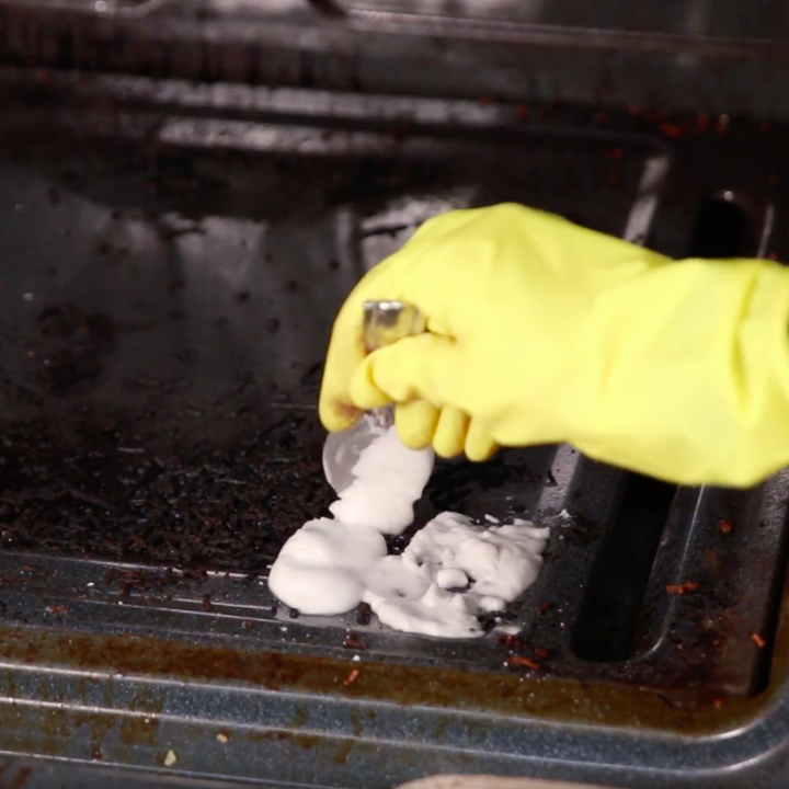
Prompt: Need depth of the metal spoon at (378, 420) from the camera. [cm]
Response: Around 75.1 cm

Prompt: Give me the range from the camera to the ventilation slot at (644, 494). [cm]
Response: Around 76.1 cm

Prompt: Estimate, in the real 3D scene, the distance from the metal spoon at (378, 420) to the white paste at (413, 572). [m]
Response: Around 0.083 m

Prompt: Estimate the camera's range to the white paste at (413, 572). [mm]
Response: Around 703 mm

